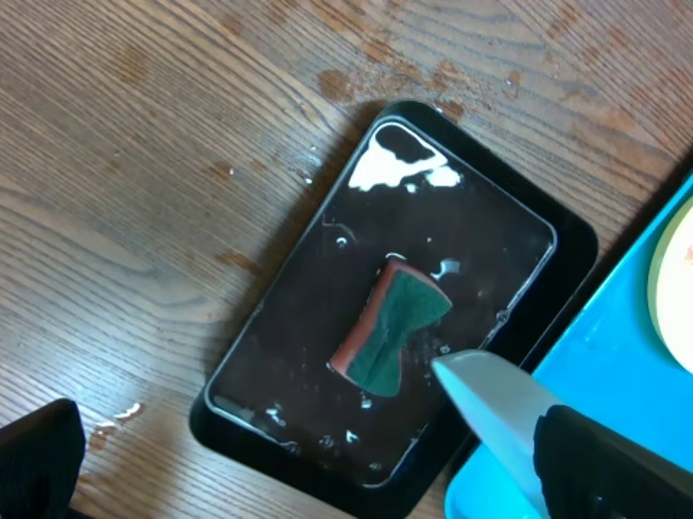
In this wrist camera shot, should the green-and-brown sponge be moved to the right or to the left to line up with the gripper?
Left.
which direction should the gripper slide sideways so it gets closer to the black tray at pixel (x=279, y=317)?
Left.
